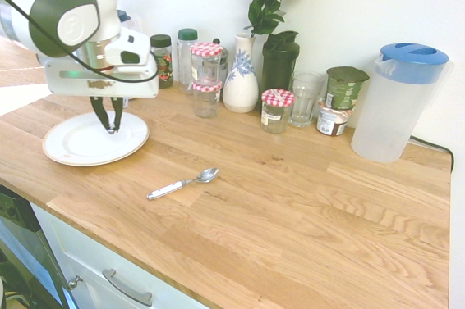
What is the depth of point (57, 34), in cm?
39.3
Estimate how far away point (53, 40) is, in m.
0.40
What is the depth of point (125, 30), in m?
0.54
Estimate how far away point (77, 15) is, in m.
0.41
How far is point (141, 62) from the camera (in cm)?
52.7
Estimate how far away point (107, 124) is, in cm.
65.3
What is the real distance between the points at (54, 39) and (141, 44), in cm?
16.2
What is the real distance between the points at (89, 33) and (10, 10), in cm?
9.2
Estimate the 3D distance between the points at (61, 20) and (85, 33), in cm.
4.1
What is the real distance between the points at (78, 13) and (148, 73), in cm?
16.1
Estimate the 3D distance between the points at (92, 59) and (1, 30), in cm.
12.8
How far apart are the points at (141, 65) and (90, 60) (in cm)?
8.0
